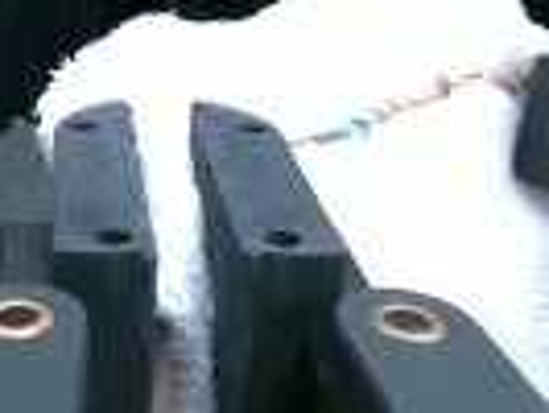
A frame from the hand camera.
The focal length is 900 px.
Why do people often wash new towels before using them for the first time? Washing removes leftover factory finishes and loose lint, which helps the towels absorb water better.
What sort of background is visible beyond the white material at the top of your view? A dark, nearly black background.
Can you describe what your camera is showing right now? I can see the dark grey fingers of my gripper in the foreground, with holes in them and copper-coloured rings on the parts beside them. Behind them is a white, fluffy-looking cloth with a line of red and blue stitching or marking across it. The area past the cloth is very dark.
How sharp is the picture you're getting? Rather blurry and low-resolution, with overexposed white areas.
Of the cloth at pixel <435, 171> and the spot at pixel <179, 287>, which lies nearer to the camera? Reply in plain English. The spot at pixel <179, 287>, it seems.
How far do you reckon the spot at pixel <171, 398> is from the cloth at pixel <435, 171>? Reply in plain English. Approximately 6.8 centimetres.
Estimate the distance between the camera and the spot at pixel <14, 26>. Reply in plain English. That's 238.8 centimetres.
